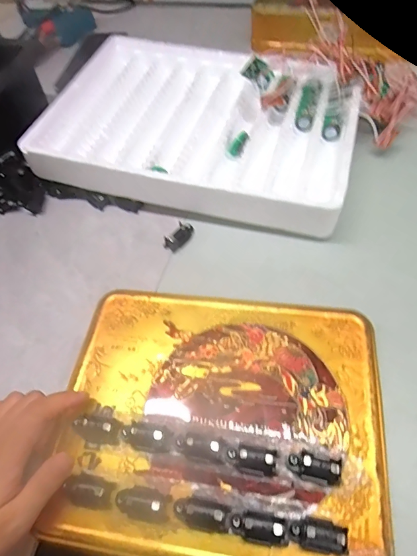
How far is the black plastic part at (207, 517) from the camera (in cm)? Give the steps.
Edge pixels: (174, 505), (231, 520)
Actual size: about 3.7 cm
Size in pixels = sqrt((231 - 174)^2 + (520 - 505)^2) = 59 px
Focal length: about 380 px
Depth = focal length * actual size / size in pixels = 380 * 3.7 / 59 = 23.8 cm
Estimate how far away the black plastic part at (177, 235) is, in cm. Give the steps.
Edge pixels: (191, 224), (166, 249)
Actual size: about 3.6 cm
Size in pixels = sqrt((191 - 166)^2 + (249 - 224)^2) = 35 px
Depth = focal length * actual size / size in pixels = 380 * 3.6 / 35 = 39.1 cm
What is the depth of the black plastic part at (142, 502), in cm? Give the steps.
Edge pixels: (115, 499), (167, 508)
Actual size: about 3.4 cm
Size in pixels = sqrt((167 - 115)^2 + (508 - 499)^2) = 53 px
Depth = focal length * actual size / size in pixels = 380 * 3.4 / 53 = 24.4 cm
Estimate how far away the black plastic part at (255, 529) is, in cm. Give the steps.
Edge pixels: (230, 525), (287, 536)
Actual size: about 3.7 cm
Size in pixels = sqrt((287 - 230)^2 + (536 - 525)^2) = 58 px
Depth = focal length * actual size / size in pixels = 380 * 3.7 / 58 = 24.2 cm
